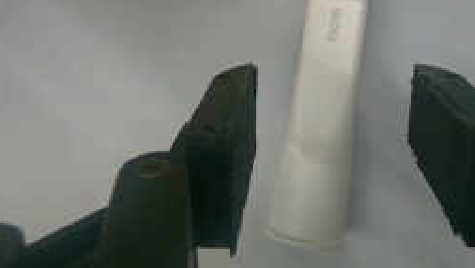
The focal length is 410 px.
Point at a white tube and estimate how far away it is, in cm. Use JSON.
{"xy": [313, 182], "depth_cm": 12.2}
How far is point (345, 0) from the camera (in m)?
0.129
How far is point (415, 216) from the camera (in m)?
0.137
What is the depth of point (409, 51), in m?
0.143
